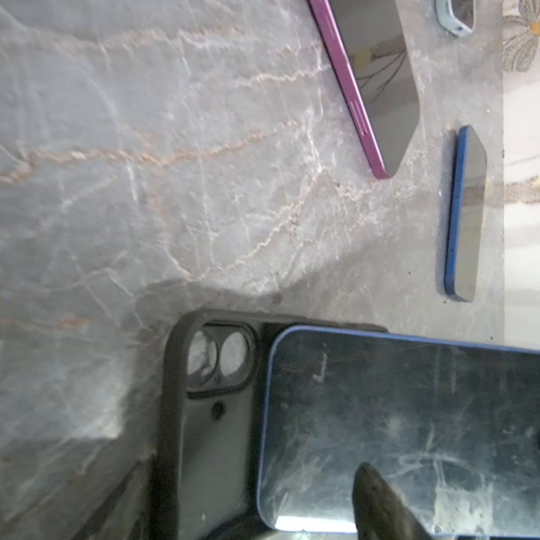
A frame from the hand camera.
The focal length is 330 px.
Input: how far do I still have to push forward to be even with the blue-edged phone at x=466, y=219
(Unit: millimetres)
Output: 231 mm
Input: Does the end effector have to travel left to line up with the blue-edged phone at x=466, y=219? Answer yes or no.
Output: no
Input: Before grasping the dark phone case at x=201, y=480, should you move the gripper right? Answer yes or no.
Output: no
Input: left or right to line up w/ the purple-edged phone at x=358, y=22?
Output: right
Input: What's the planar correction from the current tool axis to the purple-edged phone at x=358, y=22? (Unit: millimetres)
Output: 55 mm to the right and 123 mm up
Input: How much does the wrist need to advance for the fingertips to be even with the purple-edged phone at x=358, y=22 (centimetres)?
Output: 13.4 cm
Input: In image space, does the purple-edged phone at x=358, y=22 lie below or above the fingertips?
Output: above
